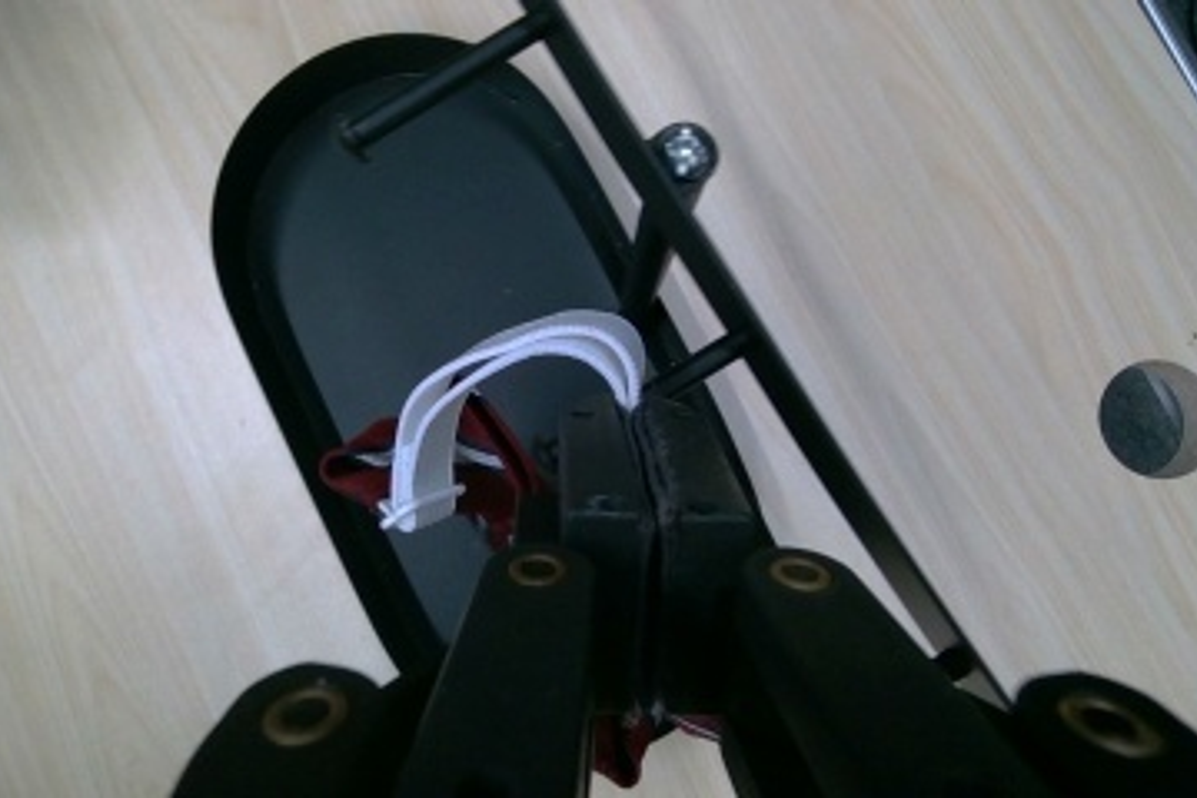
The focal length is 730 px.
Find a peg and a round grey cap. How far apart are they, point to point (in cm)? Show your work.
Peg: pixel (706, 364), depth: about 10.0 cm
Round grey cap: pixel (1158, 420), depth: about 29.7 cm
Difference in the image plane: about 23.0 cm
Depth difference = 29.7 - 10.0 = 19.7 cm
Straight-line distance = sqrt(difference in the image plane^2 + depth difference^2) = sqrt(23.0^2 + 19.7^2) = 30.3 cm
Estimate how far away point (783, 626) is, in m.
0.062
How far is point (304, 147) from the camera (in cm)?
31.4
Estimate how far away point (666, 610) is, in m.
0.076
